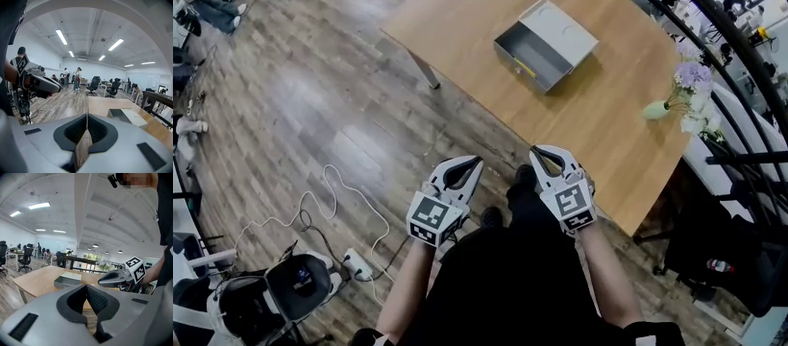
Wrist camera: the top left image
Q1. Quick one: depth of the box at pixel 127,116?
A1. about 30.5 cm

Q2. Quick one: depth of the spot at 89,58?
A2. about 502.6 cm

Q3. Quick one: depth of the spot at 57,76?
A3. about 473.6 cm

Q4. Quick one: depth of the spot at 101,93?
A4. about 347.9 cm

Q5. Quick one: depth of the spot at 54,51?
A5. about 330.8 cm

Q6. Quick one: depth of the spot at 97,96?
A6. about 303.1 cm

